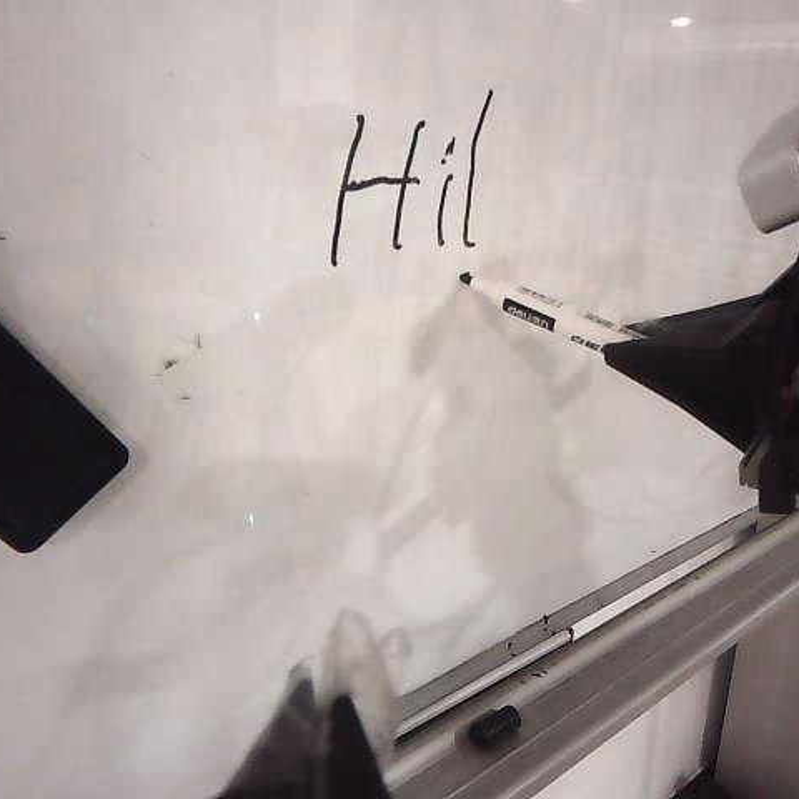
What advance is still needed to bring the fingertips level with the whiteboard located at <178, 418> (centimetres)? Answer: Roughly 19.5 cm.
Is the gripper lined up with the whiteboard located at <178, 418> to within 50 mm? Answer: Nope
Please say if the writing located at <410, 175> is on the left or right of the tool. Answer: Easy: right.
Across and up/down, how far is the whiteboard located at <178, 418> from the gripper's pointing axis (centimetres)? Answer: The gripper should go 7.7 cm left and 7.3 cm down.
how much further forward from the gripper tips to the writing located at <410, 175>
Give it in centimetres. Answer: 28.7 cm more.
